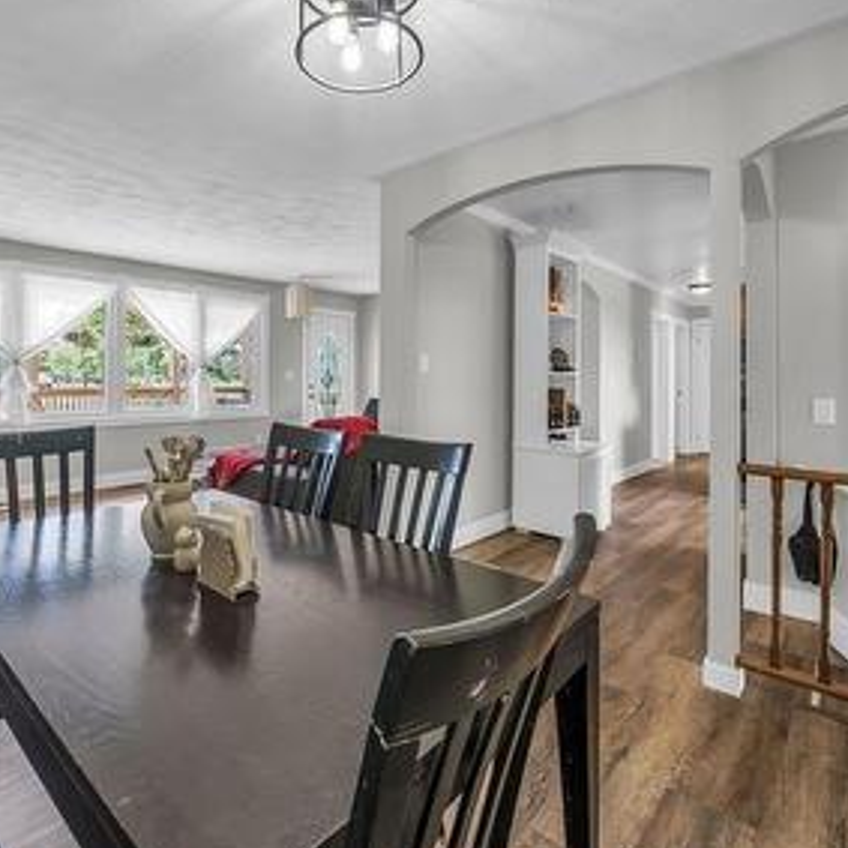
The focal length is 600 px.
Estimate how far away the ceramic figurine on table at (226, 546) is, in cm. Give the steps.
Edge pixels: (225, 504), (228, 599)
True span ≈ 19.8 cm
Span in the image = √((228 - 225)² + (599 - 504)²) = 95 px
Depth = focal length × true span / span in the image = 600 × 19.8 / 95 = 125.1 cm
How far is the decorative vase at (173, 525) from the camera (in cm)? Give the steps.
Edge pixels: (170, 480), (177, 569)
True span ≈ 21.4 cm
Span in the image = √((177 - 170)² + (569 - 480)²) = 89 px
Depth = focal length × true span / span in the image = 600 × 21.4 / 89 = 144.3 cm
